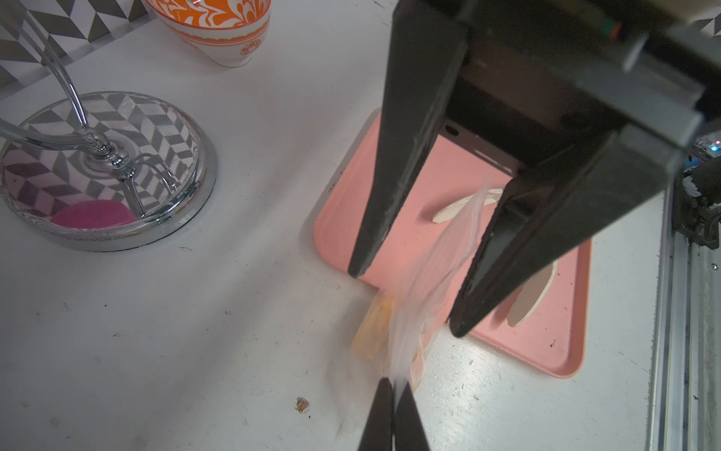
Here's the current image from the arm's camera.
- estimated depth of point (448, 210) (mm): 290
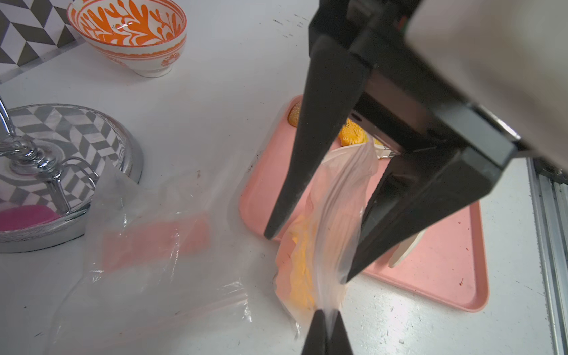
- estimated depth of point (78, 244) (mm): 237
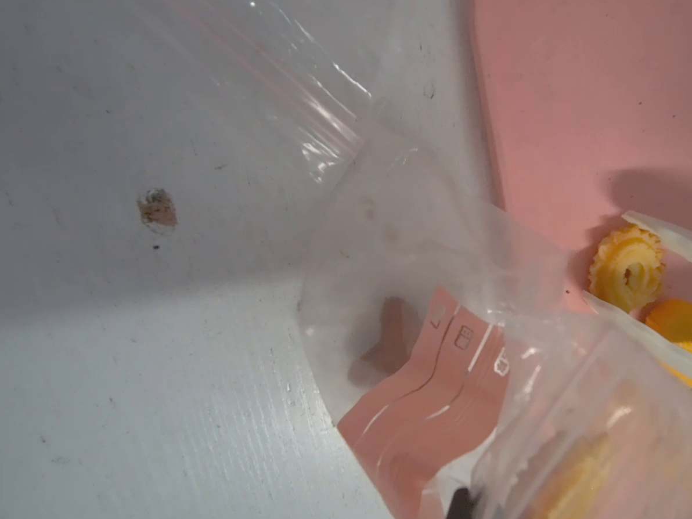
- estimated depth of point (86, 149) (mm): 143
